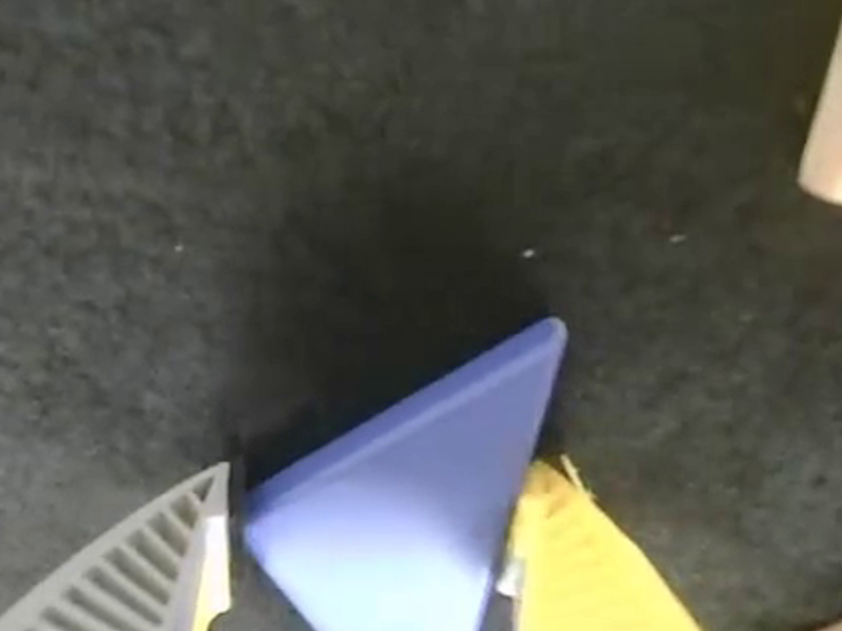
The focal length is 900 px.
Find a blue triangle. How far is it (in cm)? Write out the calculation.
Location: (379, 534)
Opposite edges: (273, 477), (500, 545)
Size in pixels = sqrt((500 - 273)^2 + (545 - 477)^2) = 237 px
Actual size: about 2.9 cm
Depth = focal length * actual size / size in pixels = 900 * 2.9 / 237 = 11.0 cm
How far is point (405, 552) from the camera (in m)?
0.11
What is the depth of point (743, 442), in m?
0.11
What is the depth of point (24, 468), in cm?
11.8
